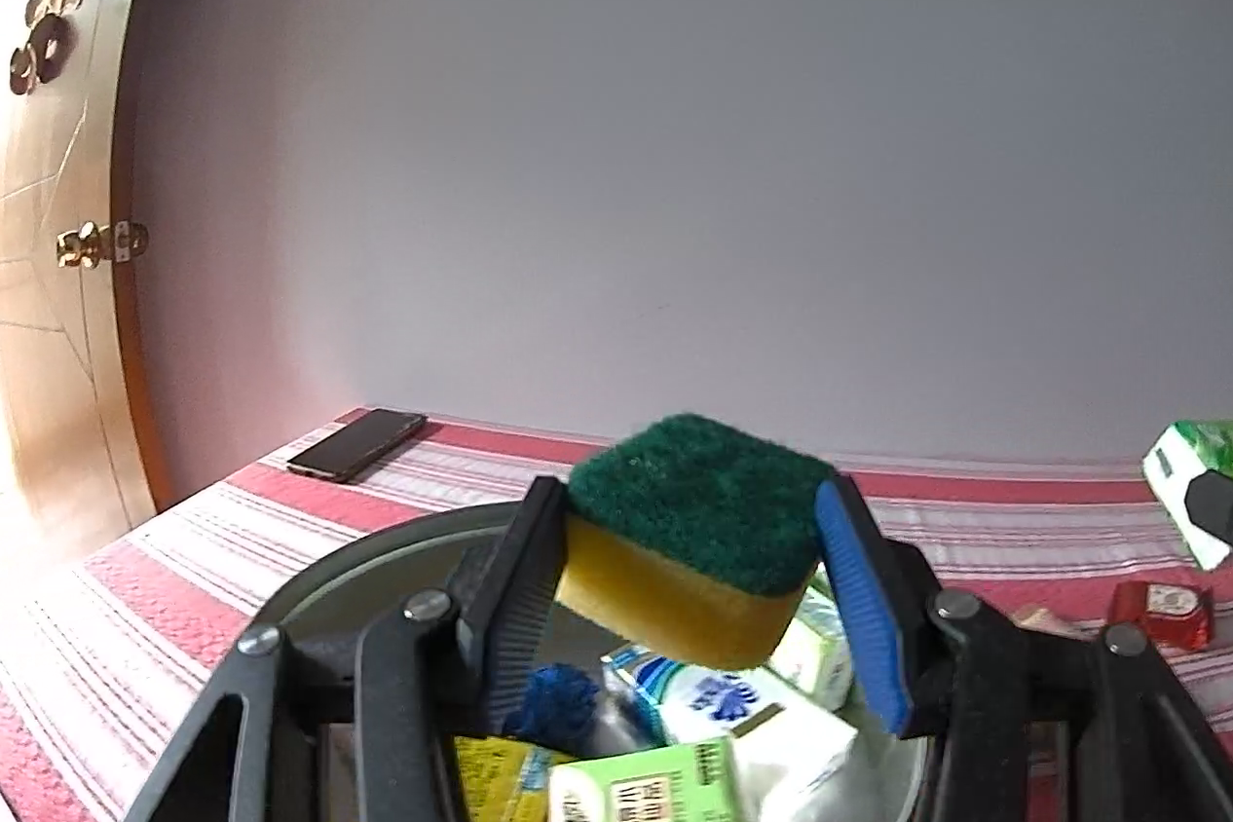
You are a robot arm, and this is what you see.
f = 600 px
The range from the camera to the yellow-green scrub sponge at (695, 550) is 10.3 cm.
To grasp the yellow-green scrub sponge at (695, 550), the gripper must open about 4.8 cm.
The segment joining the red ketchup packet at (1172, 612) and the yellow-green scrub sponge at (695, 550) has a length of 33.2 cm.
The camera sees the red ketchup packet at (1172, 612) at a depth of 23.6 cm.
